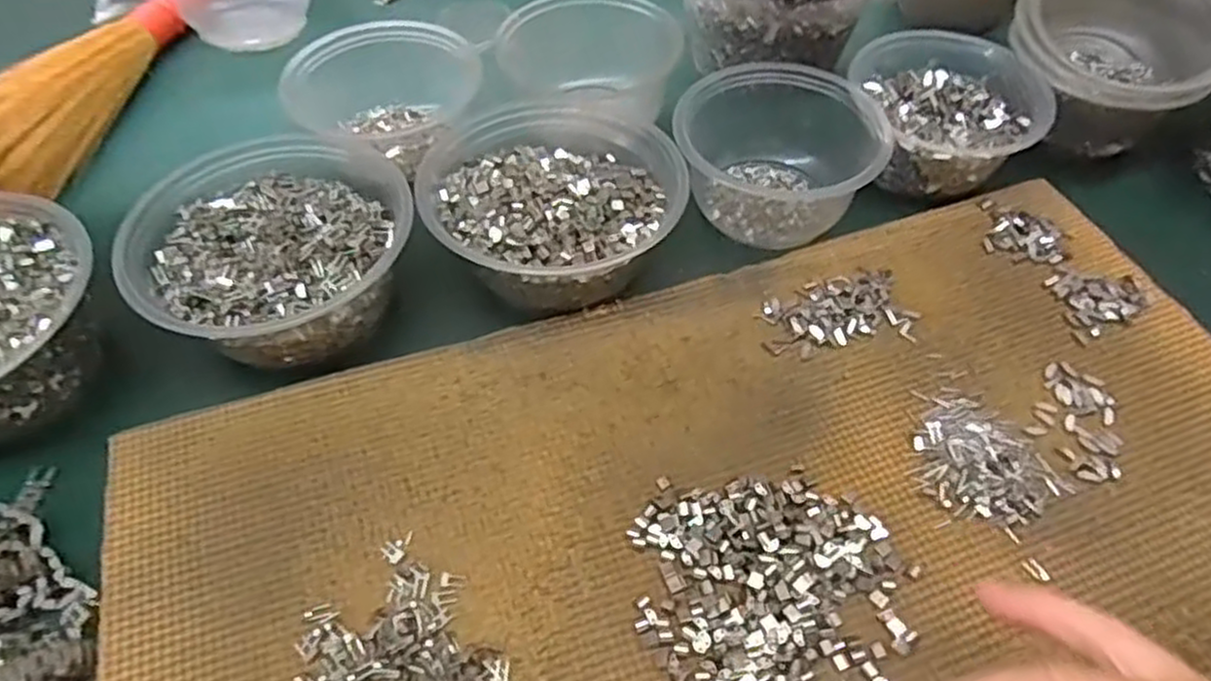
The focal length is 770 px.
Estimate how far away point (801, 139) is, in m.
0.418
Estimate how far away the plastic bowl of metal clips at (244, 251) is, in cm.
39.8
